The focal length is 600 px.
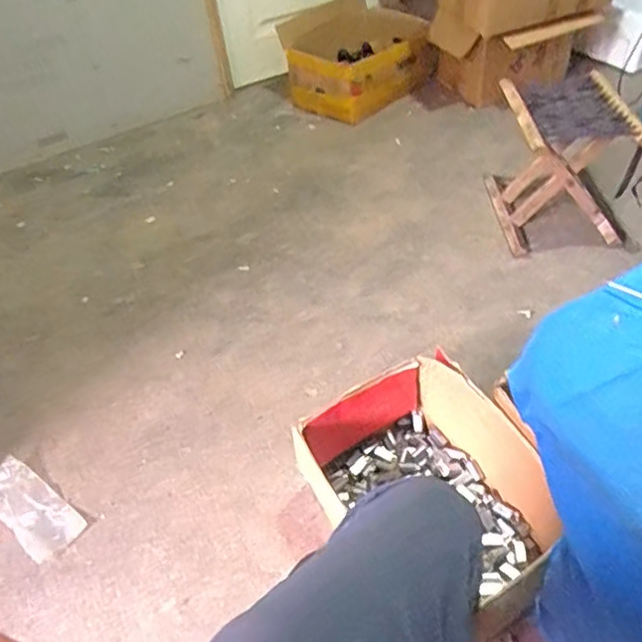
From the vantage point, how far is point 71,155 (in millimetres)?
2068

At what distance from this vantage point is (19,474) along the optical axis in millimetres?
1154

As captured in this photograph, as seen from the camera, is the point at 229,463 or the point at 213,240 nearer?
the point at 229,463

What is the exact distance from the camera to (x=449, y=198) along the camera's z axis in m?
1.668

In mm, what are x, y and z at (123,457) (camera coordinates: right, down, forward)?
(-382, 264, 1193)

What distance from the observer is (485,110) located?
1.966 m

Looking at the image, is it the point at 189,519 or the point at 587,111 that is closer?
the point at 189,519

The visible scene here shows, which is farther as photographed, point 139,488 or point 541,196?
point 541,196

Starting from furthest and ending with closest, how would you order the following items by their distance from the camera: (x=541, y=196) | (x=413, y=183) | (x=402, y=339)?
1. (x=413, y=183)
2. (x=541, y=196)
3. (x=402, y=339)

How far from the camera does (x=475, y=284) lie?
4.711 feet

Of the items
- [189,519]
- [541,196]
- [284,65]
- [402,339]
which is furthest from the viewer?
[284,65]

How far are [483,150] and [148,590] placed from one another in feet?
4.841

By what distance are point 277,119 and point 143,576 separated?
1.582m

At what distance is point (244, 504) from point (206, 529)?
0.077 m

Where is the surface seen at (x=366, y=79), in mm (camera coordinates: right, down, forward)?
(149, -795, 1960)

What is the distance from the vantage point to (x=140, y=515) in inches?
43.45

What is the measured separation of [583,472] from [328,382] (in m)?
0.873

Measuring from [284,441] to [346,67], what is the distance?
1400mm

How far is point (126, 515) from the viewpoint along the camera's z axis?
3.612ft

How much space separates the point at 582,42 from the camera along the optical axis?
206.9 cm

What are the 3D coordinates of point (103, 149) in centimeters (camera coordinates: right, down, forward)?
(-73.3, -58.0, 205.5)

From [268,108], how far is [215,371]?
3.913 ft

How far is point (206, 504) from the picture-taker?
110.9 cm
